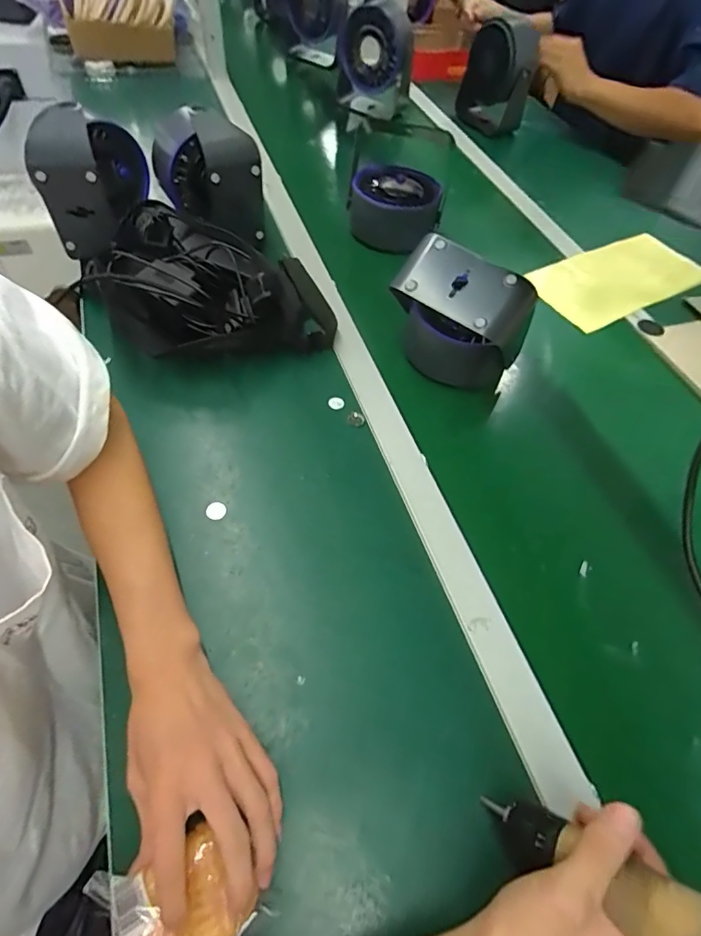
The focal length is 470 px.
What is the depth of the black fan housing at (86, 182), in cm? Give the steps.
Endpoints: (42, 110), (110, 249)
Physical size ≈ 20.3 cm
Apparent size = √((110 − 42)² + (249 − 110)²) = 155 px
Distance from the camera = focal length × physical size / apparent size = 470 × 20.3 / 155 = 61.6 cm
